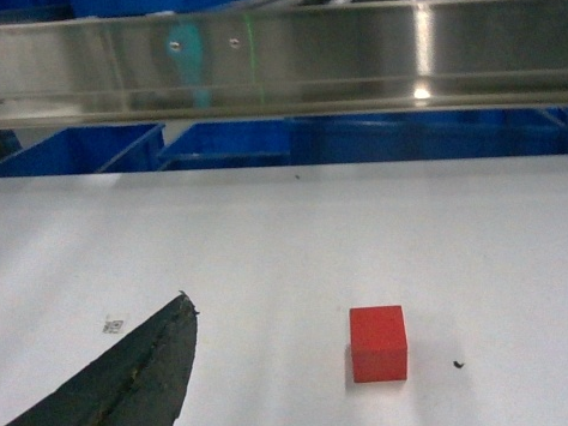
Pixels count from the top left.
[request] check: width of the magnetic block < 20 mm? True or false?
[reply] false
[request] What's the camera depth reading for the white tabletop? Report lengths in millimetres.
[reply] Depth: 457 mm.
